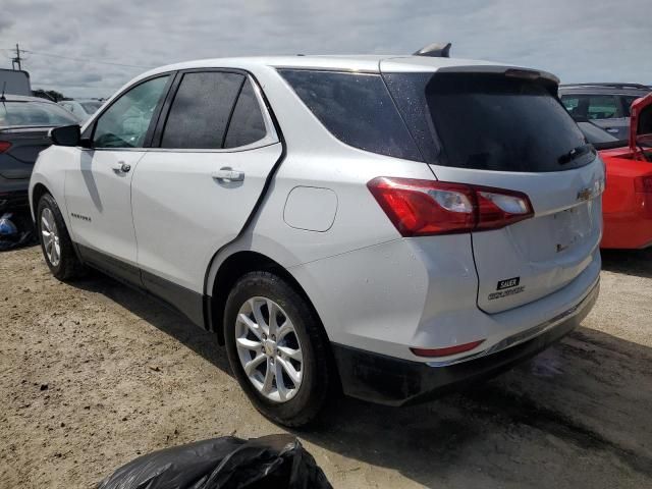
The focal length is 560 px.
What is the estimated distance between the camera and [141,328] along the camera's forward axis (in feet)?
13.0

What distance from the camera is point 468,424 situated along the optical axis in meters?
2.77

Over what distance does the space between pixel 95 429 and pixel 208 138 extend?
5.21 ft

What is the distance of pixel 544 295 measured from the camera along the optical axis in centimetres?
242

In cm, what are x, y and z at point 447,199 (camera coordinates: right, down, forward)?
(45, -17, 206)

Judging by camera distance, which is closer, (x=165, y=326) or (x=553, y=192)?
(x=553, y=192)

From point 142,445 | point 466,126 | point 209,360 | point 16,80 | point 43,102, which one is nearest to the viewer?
point 466,126

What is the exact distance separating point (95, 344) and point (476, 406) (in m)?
2.46

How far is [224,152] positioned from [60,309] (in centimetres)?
236

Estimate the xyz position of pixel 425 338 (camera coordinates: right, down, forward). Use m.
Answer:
(0.37, 0.35, 2.08)

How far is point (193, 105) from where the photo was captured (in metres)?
3.18

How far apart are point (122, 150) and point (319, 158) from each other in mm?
1818

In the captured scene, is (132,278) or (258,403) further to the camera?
(132,278)

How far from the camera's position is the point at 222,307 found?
301 centimetres

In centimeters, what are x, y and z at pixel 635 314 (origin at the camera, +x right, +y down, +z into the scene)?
(229, 52, 412)

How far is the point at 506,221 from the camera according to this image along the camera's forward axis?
2.12 metres

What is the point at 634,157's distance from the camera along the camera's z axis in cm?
501

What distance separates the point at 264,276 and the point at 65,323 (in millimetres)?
2235

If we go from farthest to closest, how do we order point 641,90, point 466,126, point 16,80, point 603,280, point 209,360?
1. point 16,80
2. point 641,90
3. point 603,280
4. point 209,360
5. point 466,126

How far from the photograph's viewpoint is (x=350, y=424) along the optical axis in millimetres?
2807

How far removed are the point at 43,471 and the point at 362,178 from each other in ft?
6.24

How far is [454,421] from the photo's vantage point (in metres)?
2.80

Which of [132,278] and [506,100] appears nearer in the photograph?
[506,100]
